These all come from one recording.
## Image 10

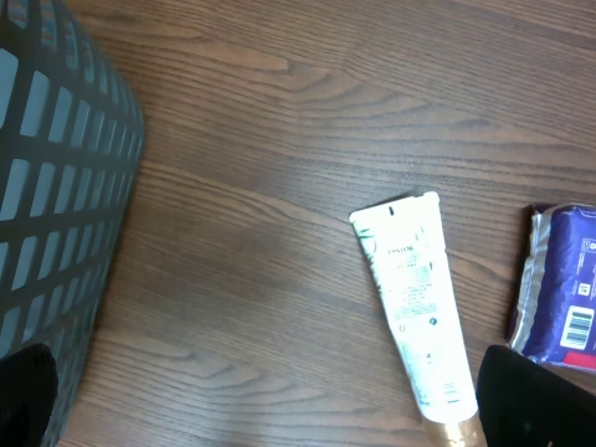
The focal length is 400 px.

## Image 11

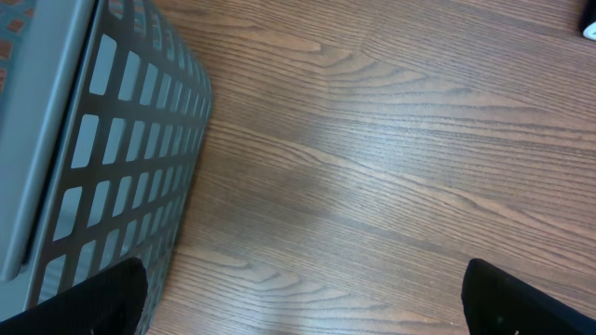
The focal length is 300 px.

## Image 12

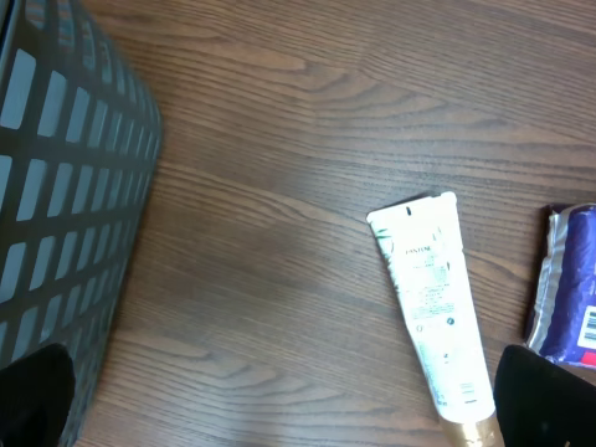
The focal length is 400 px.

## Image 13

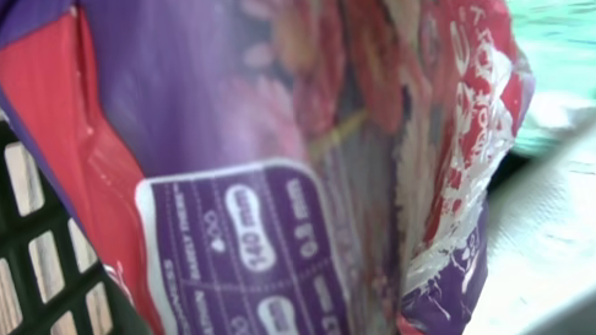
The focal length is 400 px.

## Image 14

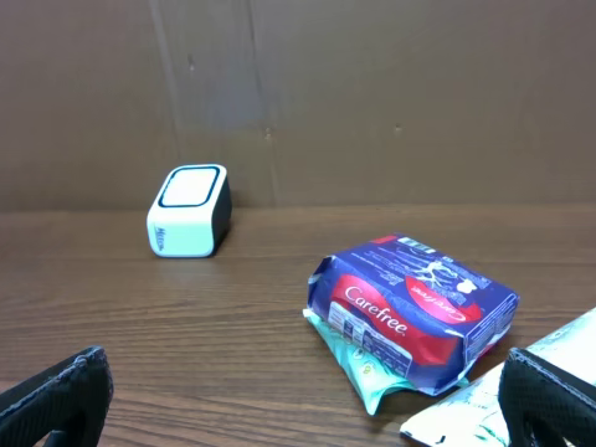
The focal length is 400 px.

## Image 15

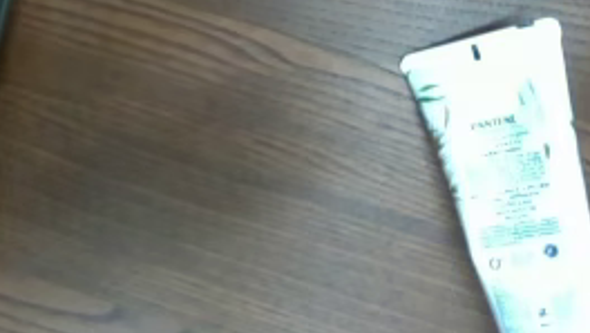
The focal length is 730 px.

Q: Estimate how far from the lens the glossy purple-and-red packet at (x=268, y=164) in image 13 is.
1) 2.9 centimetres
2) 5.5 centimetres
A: 2
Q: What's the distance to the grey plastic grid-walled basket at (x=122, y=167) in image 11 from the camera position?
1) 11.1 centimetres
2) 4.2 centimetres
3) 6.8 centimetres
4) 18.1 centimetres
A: 4
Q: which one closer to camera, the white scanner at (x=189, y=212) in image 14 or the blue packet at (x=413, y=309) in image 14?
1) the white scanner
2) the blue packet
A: 2
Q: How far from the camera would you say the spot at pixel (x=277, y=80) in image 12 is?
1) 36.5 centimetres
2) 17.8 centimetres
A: 1
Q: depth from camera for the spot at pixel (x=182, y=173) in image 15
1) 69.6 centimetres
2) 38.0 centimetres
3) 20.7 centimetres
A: 2
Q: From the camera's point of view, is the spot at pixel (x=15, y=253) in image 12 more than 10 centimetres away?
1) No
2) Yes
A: 2
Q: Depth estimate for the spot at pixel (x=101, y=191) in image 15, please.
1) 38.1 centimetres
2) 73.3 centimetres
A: 1
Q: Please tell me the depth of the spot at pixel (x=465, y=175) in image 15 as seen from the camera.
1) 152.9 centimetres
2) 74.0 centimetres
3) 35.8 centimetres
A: 3
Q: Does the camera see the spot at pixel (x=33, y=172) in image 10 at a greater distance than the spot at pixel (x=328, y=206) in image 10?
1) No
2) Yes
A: 1
